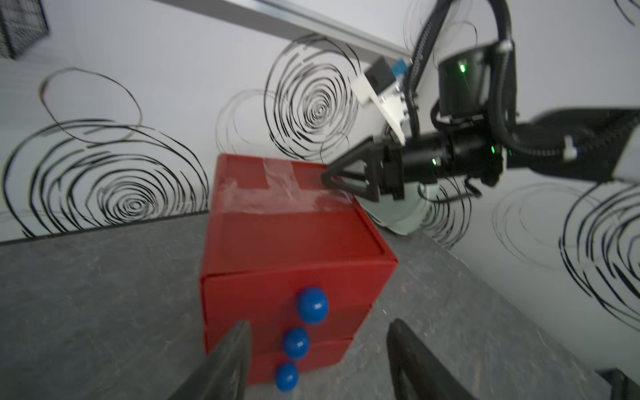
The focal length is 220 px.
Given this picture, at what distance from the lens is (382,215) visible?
2.161 ft

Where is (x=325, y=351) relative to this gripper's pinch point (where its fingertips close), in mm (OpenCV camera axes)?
(10, 141, 210)

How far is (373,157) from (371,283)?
128mm

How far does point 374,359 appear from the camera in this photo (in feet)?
1.216

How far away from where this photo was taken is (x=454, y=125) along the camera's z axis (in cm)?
26.3

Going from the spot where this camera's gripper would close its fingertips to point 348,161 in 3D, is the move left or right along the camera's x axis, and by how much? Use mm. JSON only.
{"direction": "right", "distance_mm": 37}

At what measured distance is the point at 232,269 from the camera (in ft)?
0.584

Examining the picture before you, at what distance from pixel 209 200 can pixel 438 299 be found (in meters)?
0.600

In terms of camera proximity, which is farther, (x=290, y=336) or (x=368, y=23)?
(x=368, y=23)

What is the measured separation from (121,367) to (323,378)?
269 mm

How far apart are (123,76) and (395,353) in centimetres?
54.0

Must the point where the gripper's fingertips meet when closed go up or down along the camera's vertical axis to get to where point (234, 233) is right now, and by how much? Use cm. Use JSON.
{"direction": "up", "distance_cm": 2.2}

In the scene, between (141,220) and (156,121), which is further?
(141,220)

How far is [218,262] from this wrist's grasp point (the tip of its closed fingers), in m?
0.118

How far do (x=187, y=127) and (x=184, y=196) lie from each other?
6.24 inches

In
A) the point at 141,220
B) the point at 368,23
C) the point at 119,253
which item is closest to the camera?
the point at 119,253

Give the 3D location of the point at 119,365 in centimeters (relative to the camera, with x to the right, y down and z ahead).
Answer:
(-25.8, 20.0, 29.0)

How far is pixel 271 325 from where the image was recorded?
23.2 cm

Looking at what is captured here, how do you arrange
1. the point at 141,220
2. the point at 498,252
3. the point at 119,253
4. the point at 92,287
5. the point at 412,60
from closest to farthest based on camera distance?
the point at 92,287
the point at 119,253
the point at 141,220
the point at 498,252
the point at 412,60

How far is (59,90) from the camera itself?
35.5 cm

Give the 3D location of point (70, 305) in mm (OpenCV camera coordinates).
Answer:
(-364, 143, 329)

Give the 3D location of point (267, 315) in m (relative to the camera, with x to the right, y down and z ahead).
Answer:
(-0.050, 0.104, 0.219)

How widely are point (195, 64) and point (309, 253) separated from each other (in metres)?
0.434

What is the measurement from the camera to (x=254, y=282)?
186 mm

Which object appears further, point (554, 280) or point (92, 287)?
point (554, 280)

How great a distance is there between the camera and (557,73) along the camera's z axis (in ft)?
1.590

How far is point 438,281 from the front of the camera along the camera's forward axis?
0.549 meters
